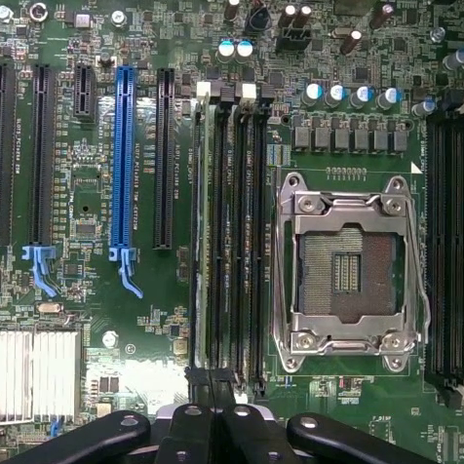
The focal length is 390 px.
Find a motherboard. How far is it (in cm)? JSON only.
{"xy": [104, 283], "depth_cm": 19.6}
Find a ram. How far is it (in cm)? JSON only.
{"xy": [205, 225], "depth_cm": 19.5}
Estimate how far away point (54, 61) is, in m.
0.198
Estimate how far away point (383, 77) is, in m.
0.205
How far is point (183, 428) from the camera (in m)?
0.088
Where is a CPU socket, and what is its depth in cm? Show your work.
Pixel: (347, 264)
Edges: (350, 192), (350, 354)
Span in the image = 354 - 192 = 162 px
Actual span: about 8.4 cm
Distance from the camera = focal length * actual span / span in the image = 390 * 8.4 / 162 = 20.2 cm
